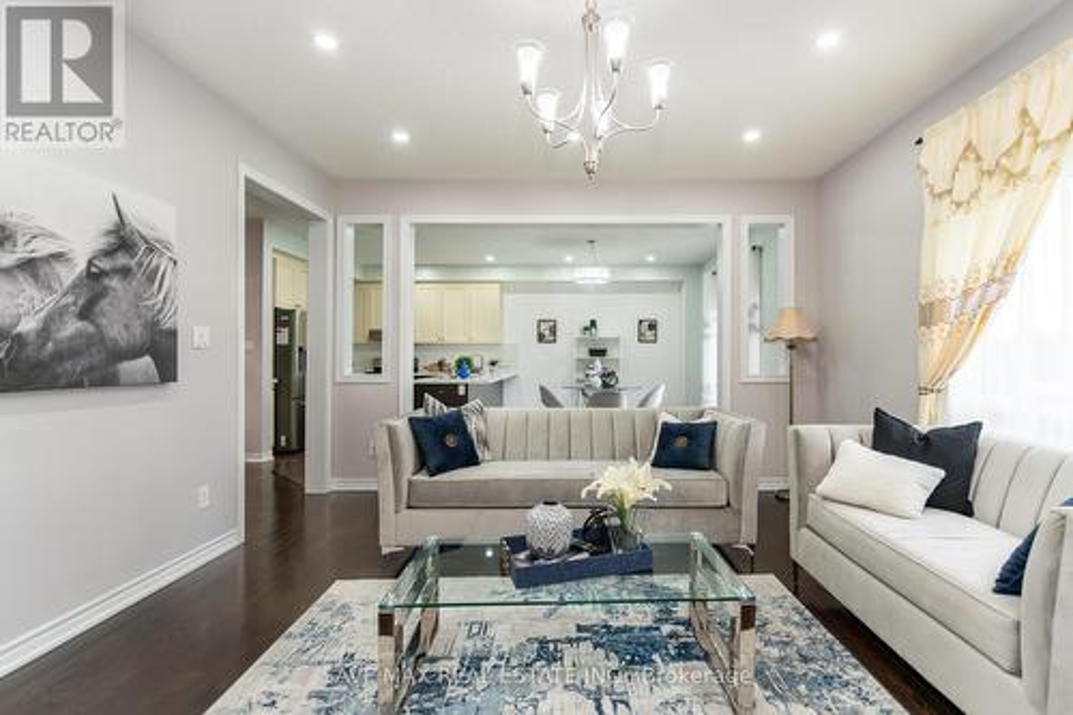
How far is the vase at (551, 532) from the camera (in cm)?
223.0
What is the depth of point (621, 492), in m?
2.275
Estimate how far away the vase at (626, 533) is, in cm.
228.9
